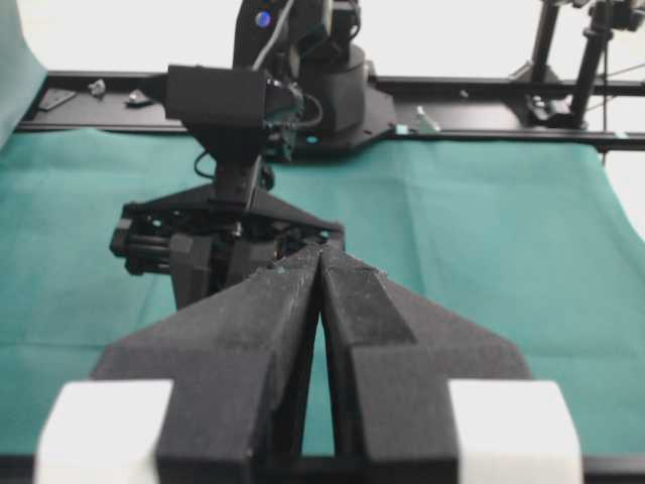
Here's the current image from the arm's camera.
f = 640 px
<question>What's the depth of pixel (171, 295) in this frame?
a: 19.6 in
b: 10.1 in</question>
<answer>a</answer>
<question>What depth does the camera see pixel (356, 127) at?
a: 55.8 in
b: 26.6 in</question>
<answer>b</answer>
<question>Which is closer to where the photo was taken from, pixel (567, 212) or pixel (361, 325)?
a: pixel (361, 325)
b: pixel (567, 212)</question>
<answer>a</answer>
